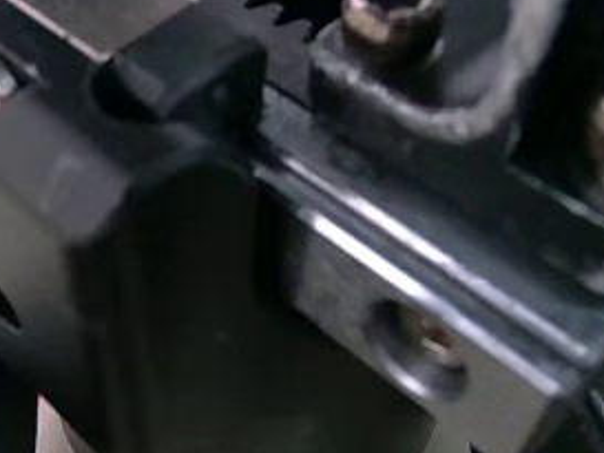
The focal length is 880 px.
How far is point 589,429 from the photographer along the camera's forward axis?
68mm

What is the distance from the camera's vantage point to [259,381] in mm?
62

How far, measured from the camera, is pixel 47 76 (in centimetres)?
4.9

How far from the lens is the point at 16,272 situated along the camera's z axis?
0.053m

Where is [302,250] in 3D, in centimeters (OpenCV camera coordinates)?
(0.0, 0.1, 5.3)

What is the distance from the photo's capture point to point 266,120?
0.054m

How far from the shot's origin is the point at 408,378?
54 mm

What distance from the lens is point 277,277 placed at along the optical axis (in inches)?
2.19

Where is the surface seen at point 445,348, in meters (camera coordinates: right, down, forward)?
(0.008, 0.007, 0.052)

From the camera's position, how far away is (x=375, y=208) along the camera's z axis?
0.170 ft

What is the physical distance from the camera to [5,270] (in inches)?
2.10

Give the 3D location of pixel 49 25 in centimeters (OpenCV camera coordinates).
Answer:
(-1.5, -1.2, 5.1)
